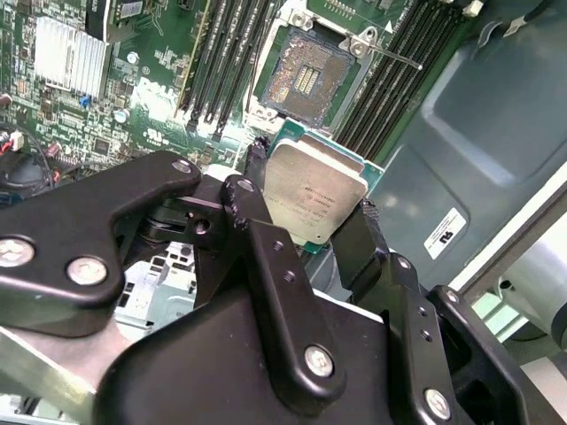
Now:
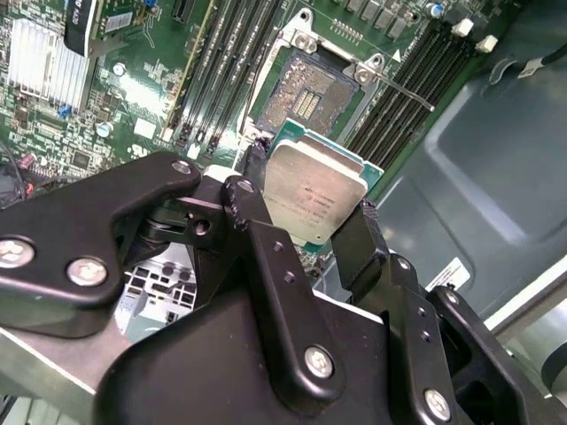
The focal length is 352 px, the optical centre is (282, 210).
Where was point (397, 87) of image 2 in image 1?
[392, 55]
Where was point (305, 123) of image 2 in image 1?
[306, 99]
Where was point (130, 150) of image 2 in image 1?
[146, 134]
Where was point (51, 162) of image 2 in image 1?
[75, 150]
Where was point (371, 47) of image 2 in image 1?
[364, 20]
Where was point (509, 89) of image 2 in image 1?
[497, 50]
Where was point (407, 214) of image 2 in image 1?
[407, 178]
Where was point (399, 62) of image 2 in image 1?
[391, 33]
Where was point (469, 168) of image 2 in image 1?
[462, 127]
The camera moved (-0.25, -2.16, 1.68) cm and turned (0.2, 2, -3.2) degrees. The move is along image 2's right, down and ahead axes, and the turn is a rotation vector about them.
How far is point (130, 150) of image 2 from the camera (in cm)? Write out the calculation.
Match in image 1: (146, 134)
Lens distortion: small
Without the rotation = (146, 134) rotated by (-0.2, -2, 3.2) degrees = (136, 126)
Disparity in y = 126 - 150 = -24 px
Pixels from centre = 126 - 210 = -84 px
Depth = (focal length * move down - pixels from centre * move ahead) / disparity = (352 * (-2.16) - (-84) * 1.68) / (-24) = (-760.32 - (-141.12)) / (-24) = -619.2 / (-24) = 25.8 cm
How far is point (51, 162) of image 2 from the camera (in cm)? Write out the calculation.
Match in image 1: (75, 150)
Lens distortion: small
Without the rotation = (75, 150) rotated by (-0.2, -2, 3.2) degrees = (62, 138)
Disparity in y = 138 - 162 = -24 px
Pixels from centre = 138 - 210 = -72 px
Depth = (focal length * move down - pixels from centre * move ahead) / disparity = (352 * (-2.16) - (-72) * 1.68) / (-24) = (-760.32 - (-120.96)) / (-24) = -639.36 / (-24) = 26.6 cm
